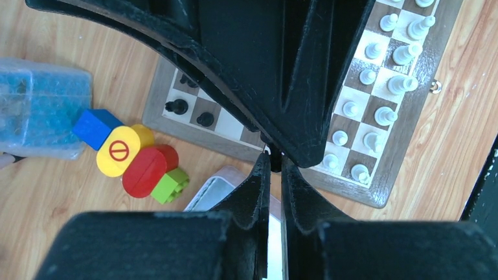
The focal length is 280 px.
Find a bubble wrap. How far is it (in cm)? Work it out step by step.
Location: (45, 89)
Opposite edges: (41, 155), (46, 64)
Apparent span = √((46 − 41)² + (155 − 64)²) = 91 px
Real span ≈ 9.9 cm
Depth = focal length × real span ÷ apparent span = 280 × 9.9 ÷ 91 = 30.5 cm
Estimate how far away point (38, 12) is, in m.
0.344
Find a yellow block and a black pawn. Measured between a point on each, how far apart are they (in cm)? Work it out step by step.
Yellow block: pixel (128, 139), depth ≈ 31.2 cm
Black pawn: pixel (178, 106), depth ≈ 29.7 cm
Offset across the image ≈ 7.1 cm
Depth offset = 31.2 − 29.7 = 1.5 cm
Total distance = √(offset across the image² + depth offset²) = √(7.1² + 1.5²) = 7.3 cm
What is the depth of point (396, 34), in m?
0.286
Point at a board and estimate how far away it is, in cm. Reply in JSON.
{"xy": [225, 137], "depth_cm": 30.8}
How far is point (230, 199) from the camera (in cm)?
8.7
